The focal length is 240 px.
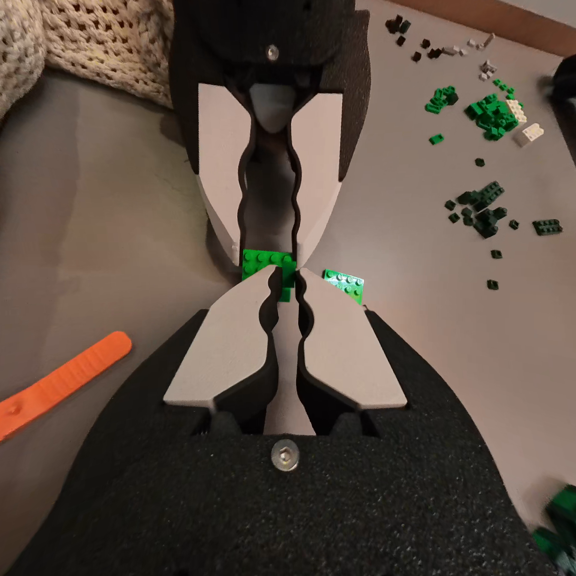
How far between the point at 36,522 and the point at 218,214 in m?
0.176

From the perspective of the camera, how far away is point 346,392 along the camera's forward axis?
65 millimetres

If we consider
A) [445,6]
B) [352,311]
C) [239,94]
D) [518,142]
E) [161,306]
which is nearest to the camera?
[352,311]

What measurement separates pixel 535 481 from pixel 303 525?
24.8 cm

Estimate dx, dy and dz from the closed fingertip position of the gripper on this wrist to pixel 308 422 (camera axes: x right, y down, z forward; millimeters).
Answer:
(13, 96, 12)

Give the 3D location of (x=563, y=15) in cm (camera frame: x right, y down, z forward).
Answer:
(39.6, -39.2, 34.7)

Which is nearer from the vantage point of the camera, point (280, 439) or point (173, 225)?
point (280, 439)

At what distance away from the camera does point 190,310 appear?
0.159m

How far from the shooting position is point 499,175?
0.265m

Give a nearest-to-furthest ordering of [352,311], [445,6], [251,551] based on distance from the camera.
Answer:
[251,551]
[352,311]
[445,6]

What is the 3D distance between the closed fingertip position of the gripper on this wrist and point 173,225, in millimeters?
93

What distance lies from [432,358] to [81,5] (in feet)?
1.143

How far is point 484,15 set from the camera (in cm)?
32.7

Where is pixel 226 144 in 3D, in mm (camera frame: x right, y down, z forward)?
(-32, -74, 125)

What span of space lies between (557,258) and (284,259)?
0.980ft

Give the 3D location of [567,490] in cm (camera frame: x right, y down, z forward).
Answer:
(20.5, 14.9, 17.8)

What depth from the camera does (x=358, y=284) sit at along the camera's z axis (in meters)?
0.186

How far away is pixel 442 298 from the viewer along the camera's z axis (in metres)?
0.205

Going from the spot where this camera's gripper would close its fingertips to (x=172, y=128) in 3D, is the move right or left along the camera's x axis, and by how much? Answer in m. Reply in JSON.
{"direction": "left", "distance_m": 0.092}

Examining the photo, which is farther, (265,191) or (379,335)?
(265,191)

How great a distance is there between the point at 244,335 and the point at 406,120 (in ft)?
0.973

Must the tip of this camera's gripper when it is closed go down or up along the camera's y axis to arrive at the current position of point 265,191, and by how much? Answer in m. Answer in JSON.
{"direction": "up", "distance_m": 0.068}

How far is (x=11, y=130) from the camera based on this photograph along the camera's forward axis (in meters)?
0.164

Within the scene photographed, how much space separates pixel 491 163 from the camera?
26.8 centimetres

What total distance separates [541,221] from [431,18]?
1.006ft

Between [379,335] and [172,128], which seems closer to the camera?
[379,335]

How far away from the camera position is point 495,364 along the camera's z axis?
0.651 feet
